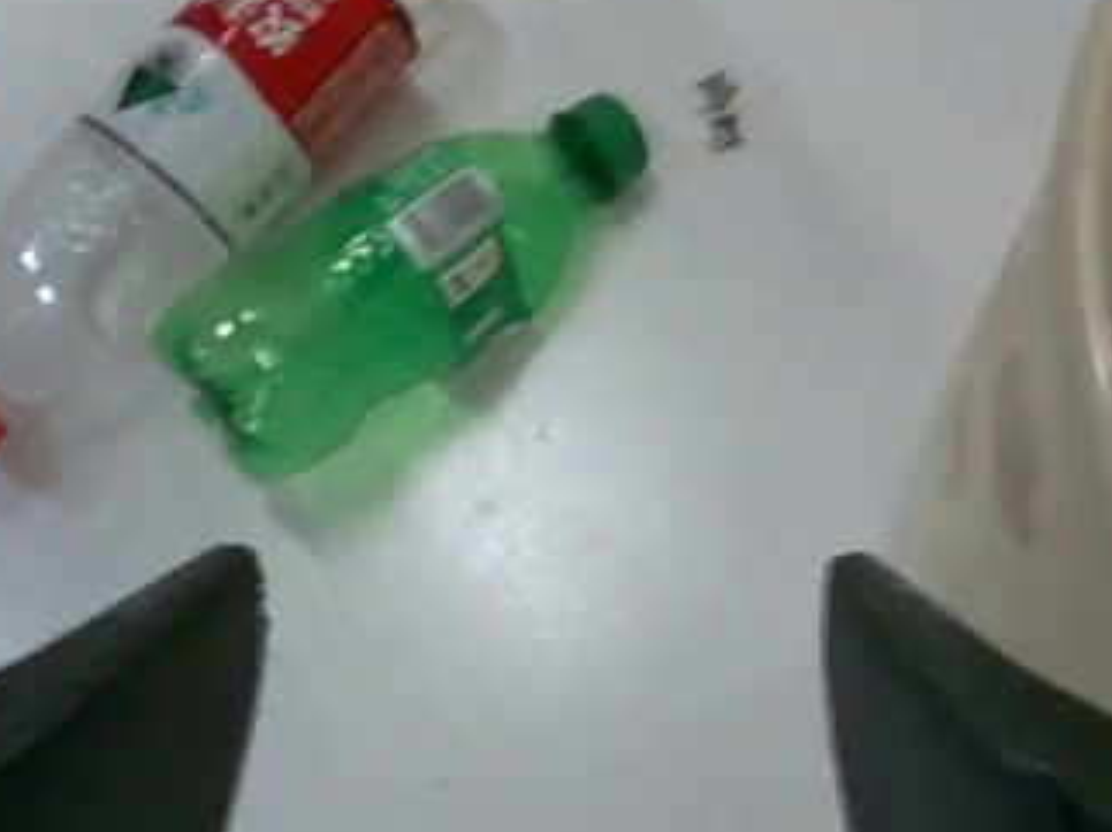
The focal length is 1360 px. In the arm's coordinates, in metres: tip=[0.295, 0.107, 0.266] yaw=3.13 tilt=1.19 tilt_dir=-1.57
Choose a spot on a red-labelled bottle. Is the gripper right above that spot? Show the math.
Red-labelled bottle: at (250, 91)
Going straight down, the gripper lands at: (594, 754)
Gap right in the image ≈ -0.099 m
Gap up in the image ≈ 0.181 m
Image right, in the arm's axes = (cos(yaw), sin(yaw)) = (cos(3.13), sin(3.13)) = (-1.000, 0.012)
Image up, in the arm's axes = (-sin(yaw), cos(yaw)) = (-0.012, -1.000)
Move = gap right × image right + gap up × image up = -0.099 × (-1.000, 0.012) + 0.181 × (-0.012, -1.000) = (0.097, -0.182) m
Goal = tip + move = (0.295, 0.107) + (0.097, -0.182) = (0.392, -0.075) m
Distance to move = √(0.097² + (-0.182)²) = 0.206 m
Lined up (within 0.02 m)? 0.206 ≥ 0.02, so no
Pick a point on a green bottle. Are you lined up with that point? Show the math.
Green bottle: at (447, 246)
Going straight down, the gripper lands at: (594, 754)
Gap right in the image ≈ -0.040 m
Gap up in the image ≈ 0.133 m
Image right, in the arm's axes = (cos(yaw), sin(yaw)) = (cos(3.13), sin(3.13)) = (-1.000, 0.012)
Image up, in the arm's axes = (-sin(yaw), cos(yaw)) = (-0.012, -1.000)
Move = gap right × image right + gap up × image up = -0.040 × (-1.000, 0.012) + 0.133 × (-0.012, -1.000) = (0.038, -0.133) m
Goal = tip + move = (0.295, 0.107) + (0.038, -0.133) = (0.333, -0.026) m
Distance to move = √(0.038² + (-0.133)²) = 0.138 m
Lined up (within 0.02 m)? 0.138 ≥ 0.02, so no
